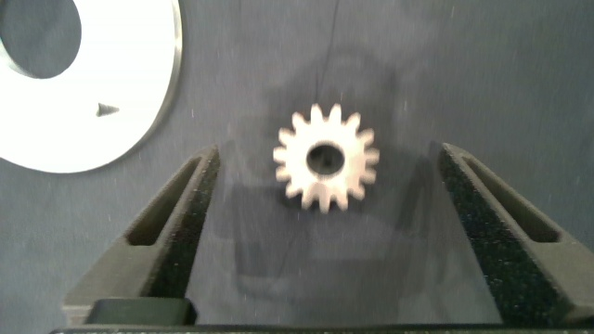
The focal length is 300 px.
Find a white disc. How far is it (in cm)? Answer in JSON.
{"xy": [65, 134], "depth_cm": 14.9}
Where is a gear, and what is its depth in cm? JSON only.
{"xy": [325, 159], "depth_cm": 14.5}
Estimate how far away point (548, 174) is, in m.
0.137
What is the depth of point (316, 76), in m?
0.138
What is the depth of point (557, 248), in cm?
7.6
